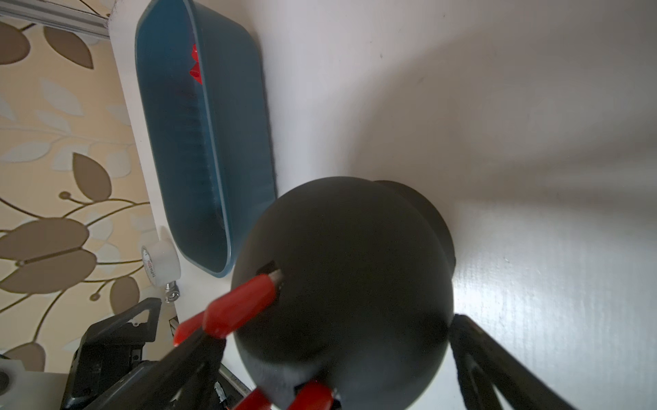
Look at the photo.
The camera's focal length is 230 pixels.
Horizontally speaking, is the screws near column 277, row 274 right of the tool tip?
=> no
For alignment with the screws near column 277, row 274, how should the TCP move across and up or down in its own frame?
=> left 2.3 cm, then up 2.3 cm
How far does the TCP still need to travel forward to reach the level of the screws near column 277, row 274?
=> 0.6 cm
